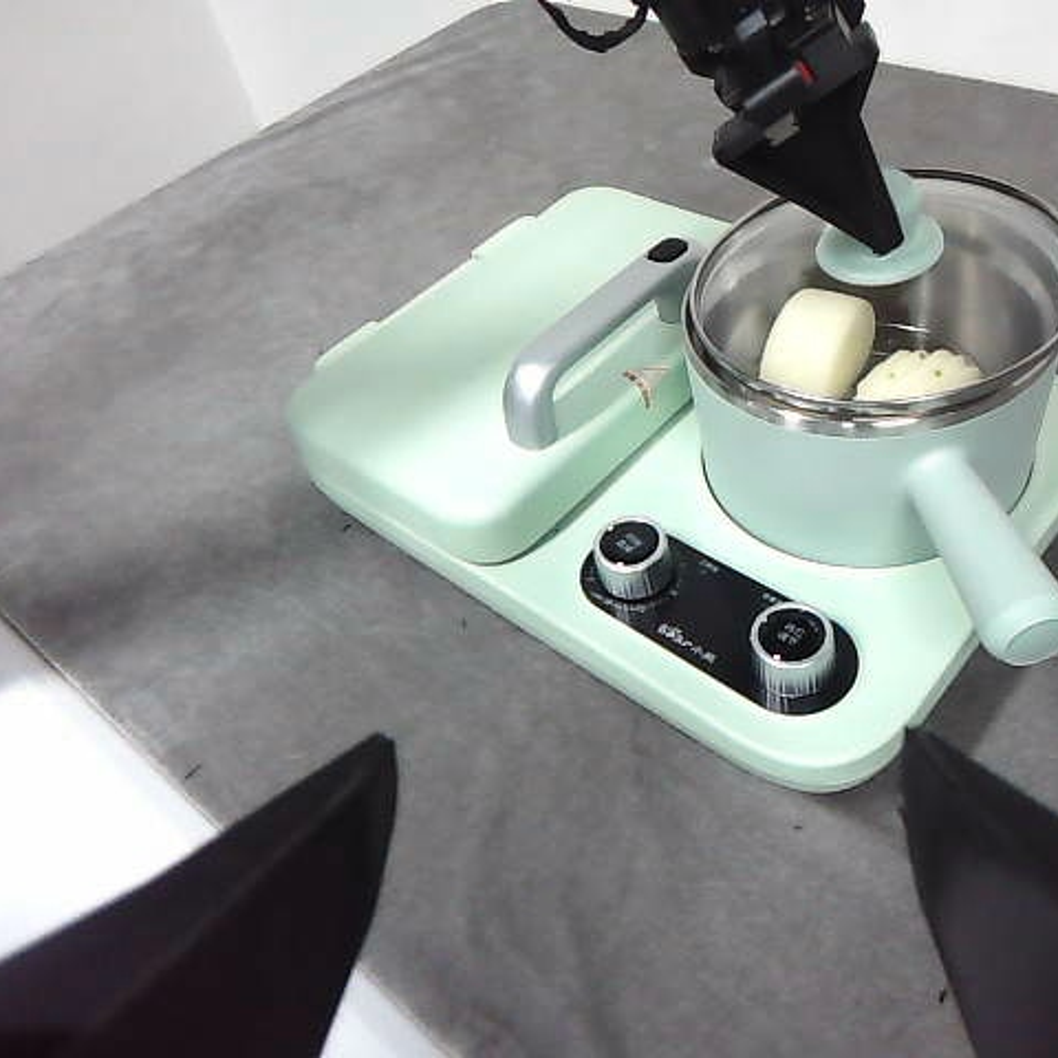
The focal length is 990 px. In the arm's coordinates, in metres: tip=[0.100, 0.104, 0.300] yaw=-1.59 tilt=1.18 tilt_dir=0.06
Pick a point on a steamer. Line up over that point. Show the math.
Steamer: at (845, 474)
Where the gripper would land: below the picture
Offset right in the picture: about 0.050 m
Offset up in the picture: about 0.223 m
Picture right, in the arm's axes = (cos(yaw), sin(yaw)) = (cos(-1.59), sin(-1.59)) = (-0.019, -1.000)
Picture up, in the arm's axes = (-sin(yaw), cos(yaw)) = (1.000, -0.019)
Move = offset right * picture right + offset up * picture up = 0.050 * (-0.019, -1.000) + 0.223 * (1.000, -0.019) = (0.222, -0.054) m
Target = tip + move = (0.100, 0.104) + (0.222, -0.054) = (0.322, 0.050) m
Distance to move = sqrt(0.222^2 + (-0.054)^2) = 0.228 m
Lined up to begin with (within 0.02 m)? 0.228 >= 0.02, so no
